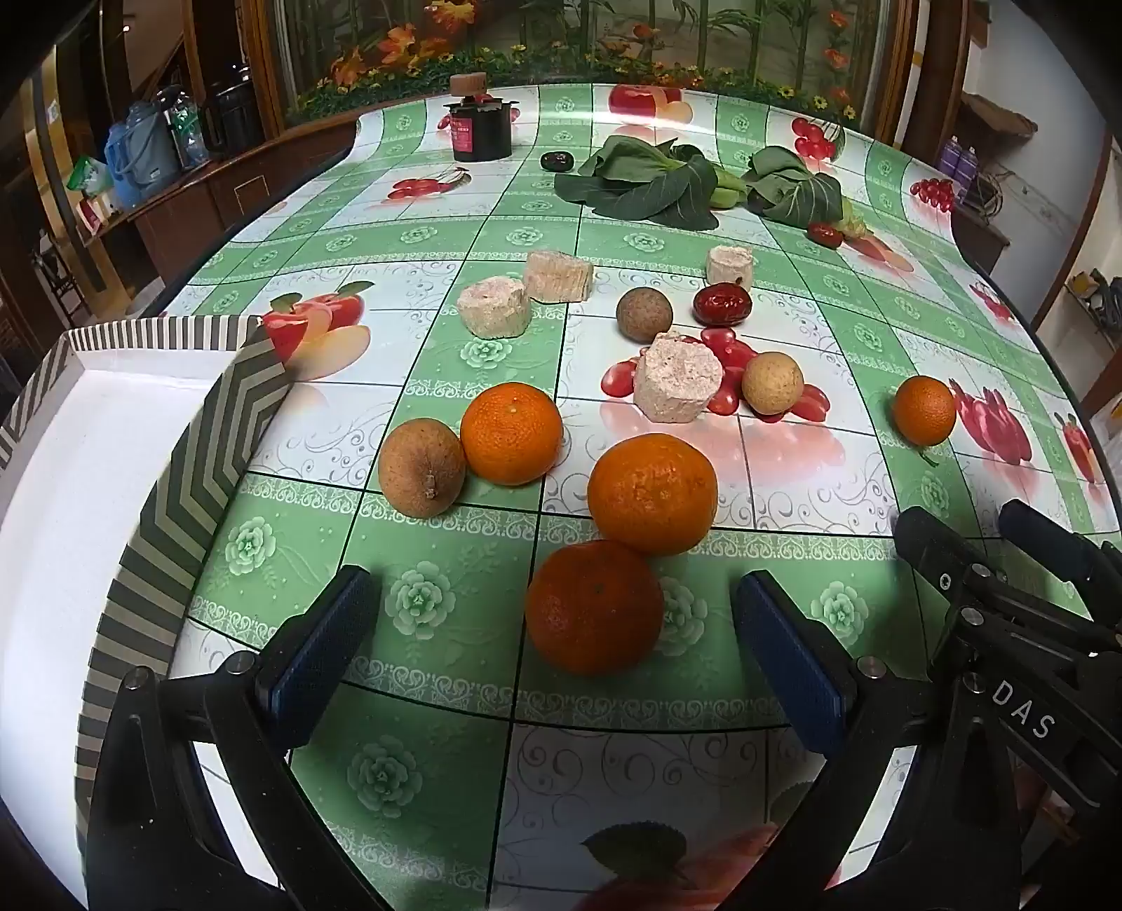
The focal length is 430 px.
Tell me if the brown round fruit @ column 422, row 463 is wider than 9.9 mm.
(A) Yes (B) No
-> A
